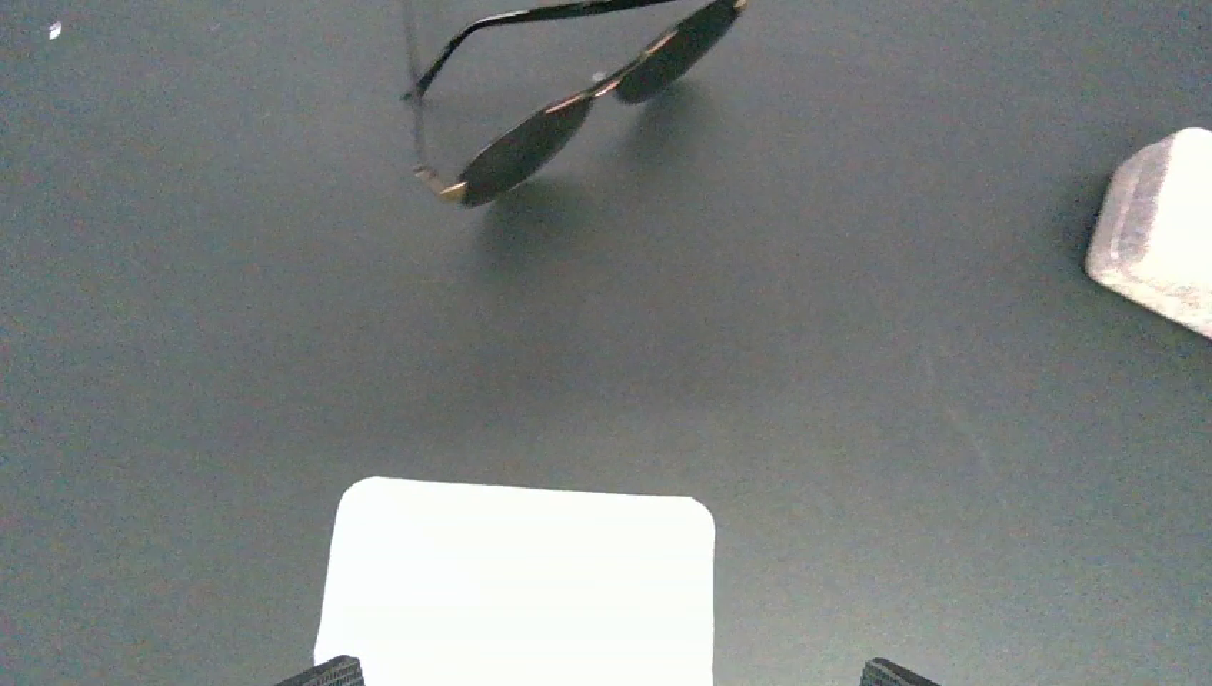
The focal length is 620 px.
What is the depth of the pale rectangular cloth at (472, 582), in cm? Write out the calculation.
Real span ≈ 13.7 cm
Opposite edges: (326, 581), (711, 585)
Apparent span = √((711 - 326)² + (585 - 581)²) = 385 px
Distance = focal length · real span / apparent span = 620 · 13.7 / 385 = 22.1 cm
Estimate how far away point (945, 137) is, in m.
0.281
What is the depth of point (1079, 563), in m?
0.235
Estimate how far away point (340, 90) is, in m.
0.270
